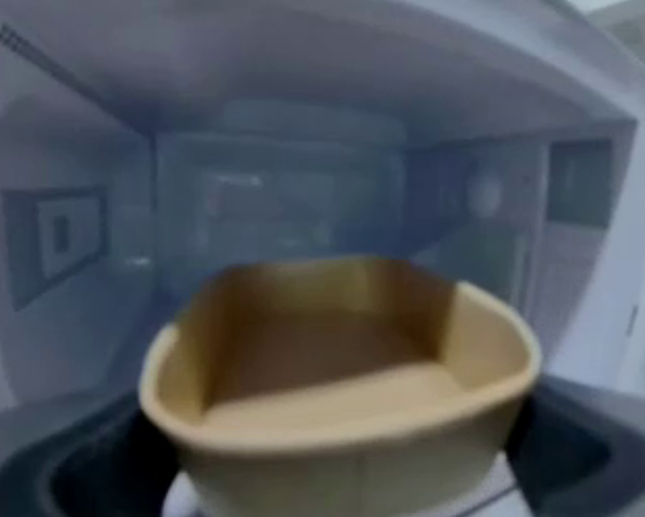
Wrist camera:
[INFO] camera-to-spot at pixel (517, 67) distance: 95 millimetres
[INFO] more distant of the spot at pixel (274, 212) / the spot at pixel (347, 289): the spot at pixel (274, 212)
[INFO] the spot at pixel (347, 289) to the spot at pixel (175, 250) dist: 215 millimetres
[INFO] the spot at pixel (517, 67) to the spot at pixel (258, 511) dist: 173 millimetres
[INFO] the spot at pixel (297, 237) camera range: 358 millimetres
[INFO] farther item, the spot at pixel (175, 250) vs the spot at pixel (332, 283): the spot at pixel (175, 250)
